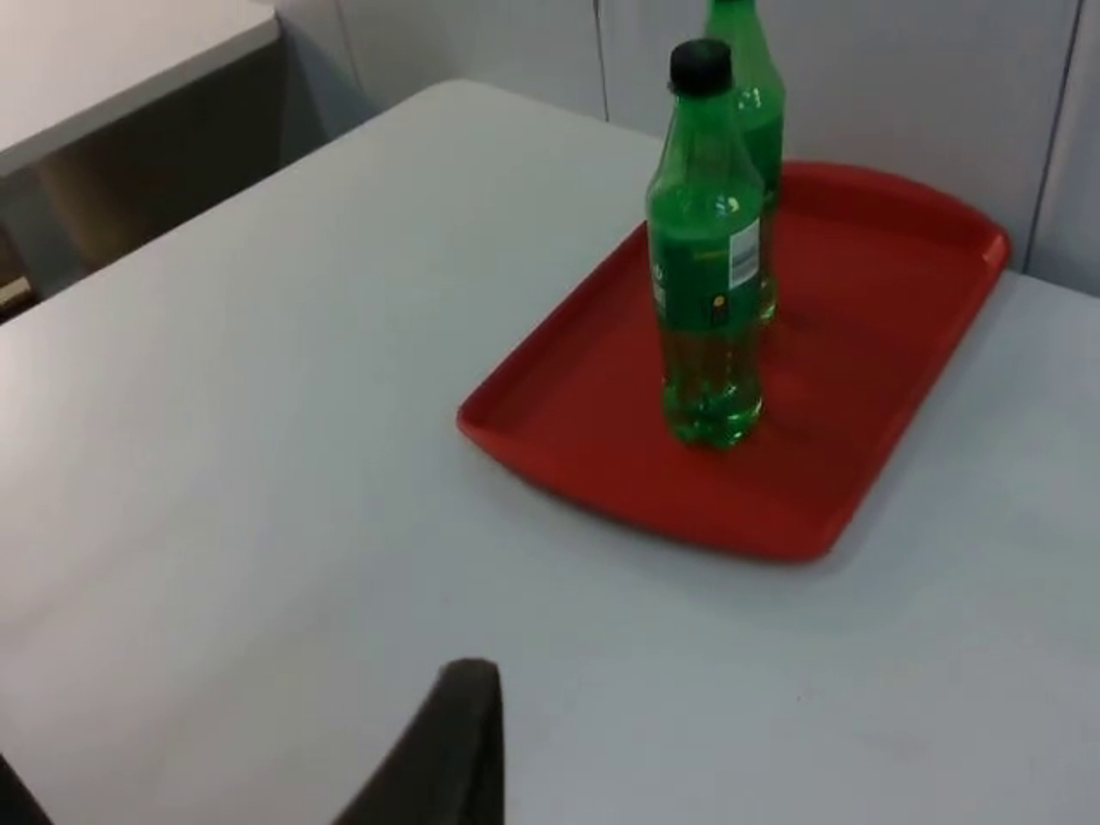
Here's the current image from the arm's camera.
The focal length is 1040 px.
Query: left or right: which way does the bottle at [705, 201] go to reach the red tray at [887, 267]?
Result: Right.
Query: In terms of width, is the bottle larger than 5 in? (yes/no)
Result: No.
